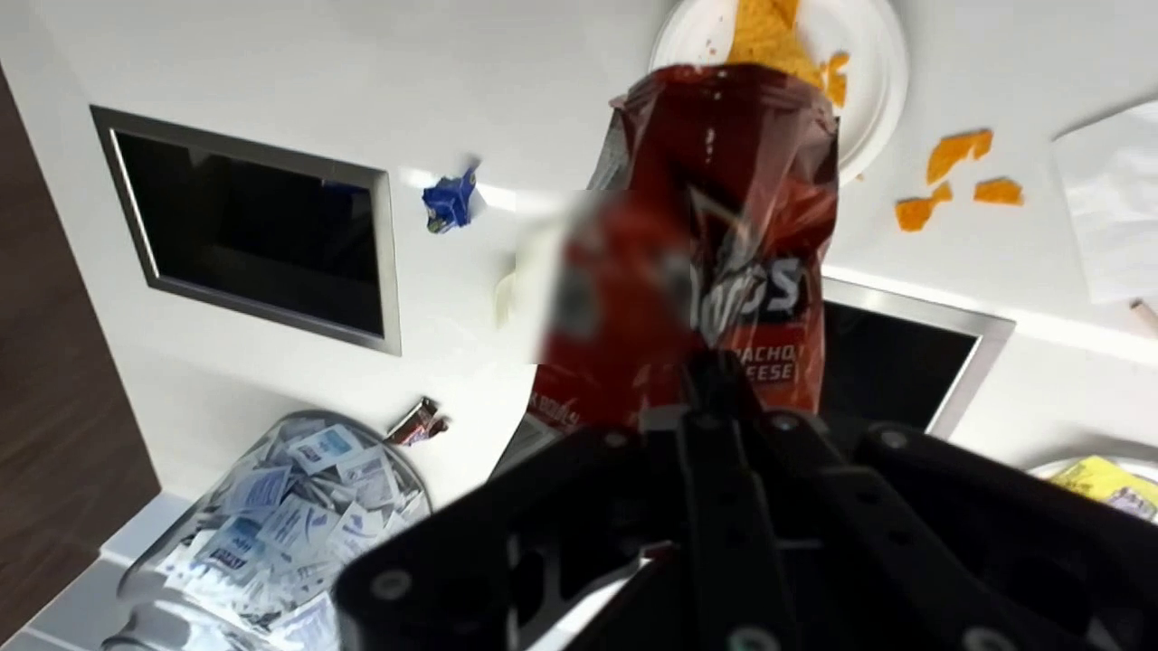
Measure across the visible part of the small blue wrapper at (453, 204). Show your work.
Physical size ~ 3.9 cm
Opposite edges: (445, 177), (460, 226)
Size in the image = sqrt((460 - 445)**2 + (226 - 177)**2) = 51 px
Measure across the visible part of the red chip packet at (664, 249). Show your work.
Physical size ~ 6.6 cm
Opposite edges: (567, 241), (820, 262)
Size in the image = sqrt((820 - 567)**2 + (262 - 241)**2) = 254 px
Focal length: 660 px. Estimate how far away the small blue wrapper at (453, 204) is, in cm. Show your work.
Depth = focal length * physical size / size in the image = 660 * 3.9 / 51 = 50.5 cm
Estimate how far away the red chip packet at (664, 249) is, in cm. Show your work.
Depth = focal length * physical size / size in the image = 660 * 6.6 / 254 = 17.1 cm
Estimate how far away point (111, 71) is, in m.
0.555
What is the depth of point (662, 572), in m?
0.090
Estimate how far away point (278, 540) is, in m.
0.604
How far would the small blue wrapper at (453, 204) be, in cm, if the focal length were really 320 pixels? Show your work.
Depth = focal length * physical size / size in the image = 320 * 3.9 / 51 = 24.5 cm
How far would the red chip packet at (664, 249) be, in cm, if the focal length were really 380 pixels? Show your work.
Depth = focal length * physical size / size in the image = 380 * 6.6 / 254 = 9.9 cm
